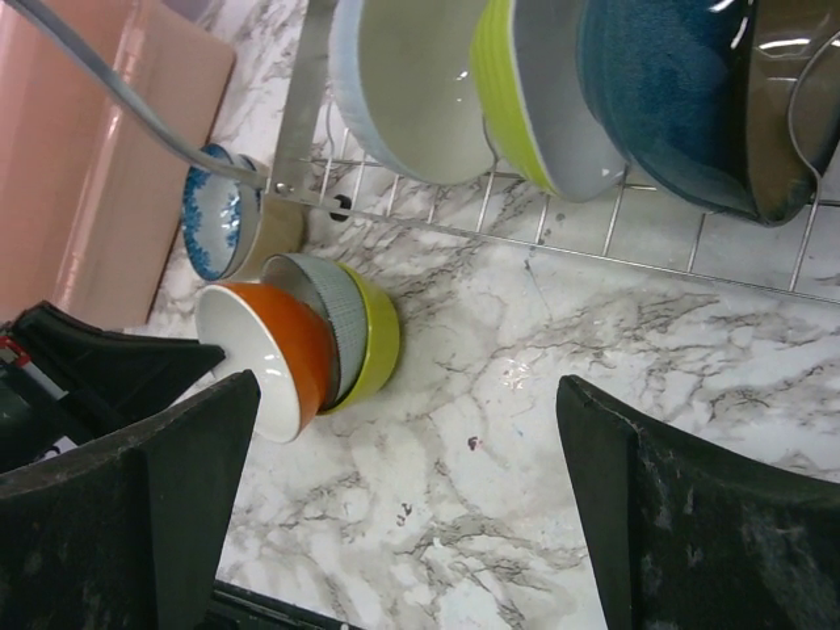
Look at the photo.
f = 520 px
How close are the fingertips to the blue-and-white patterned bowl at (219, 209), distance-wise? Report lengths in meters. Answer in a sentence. The gap between the jaw tips and the blue-and-white patterned bowl at (219, 209) is about 0.418 m.
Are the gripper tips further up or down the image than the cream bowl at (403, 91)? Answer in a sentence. In the image, the gripper tips appear further down.
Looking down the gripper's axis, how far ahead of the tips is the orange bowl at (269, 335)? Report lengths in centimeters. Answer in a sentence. Only counting the approach direction, the orange bowl at (269, 335) is forward of the fingertip plane by 10.7 cm.
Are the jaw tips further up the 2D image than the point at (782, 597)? Yes.
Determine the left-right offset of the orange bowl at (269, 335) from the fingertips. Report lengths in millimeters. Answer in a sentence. Measured left/right from the fingertips, the orange bowl at (269, 335) sits 84 mm left.
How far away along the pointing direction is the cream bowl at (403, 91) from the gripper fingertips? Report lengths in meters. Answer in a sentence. The along-axis distance from the fingertips to the cream bowl at (403, 91) works out to 0.167 m.
